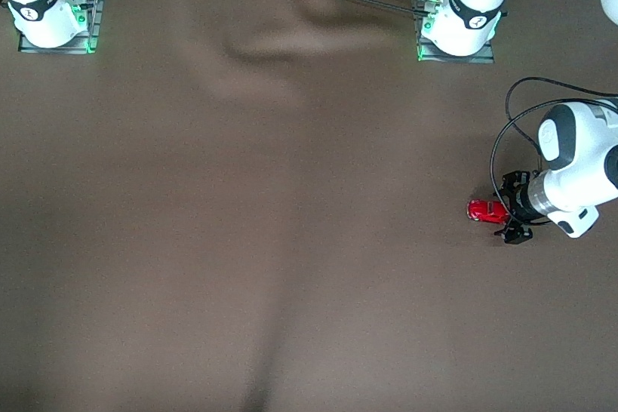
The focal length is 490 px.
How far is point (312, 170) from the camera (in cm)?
114.7
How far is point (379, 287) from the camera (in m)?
1.061
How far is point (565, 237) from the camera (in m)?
1.097
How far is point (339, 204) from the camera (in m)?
1.121
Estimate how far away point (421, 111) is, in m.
1.192
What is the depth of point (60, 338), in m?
1.024
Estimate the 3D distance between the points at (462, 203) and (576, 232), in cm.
26.8
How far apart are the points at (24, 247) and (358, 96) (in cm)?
85.5
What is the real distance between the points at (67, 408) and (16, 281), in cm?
29.3
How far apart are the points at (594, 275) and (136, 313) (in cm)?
99.2
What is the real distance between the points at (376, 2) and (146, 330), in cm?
100.7
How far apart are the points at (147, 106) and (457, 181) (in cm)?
75.7
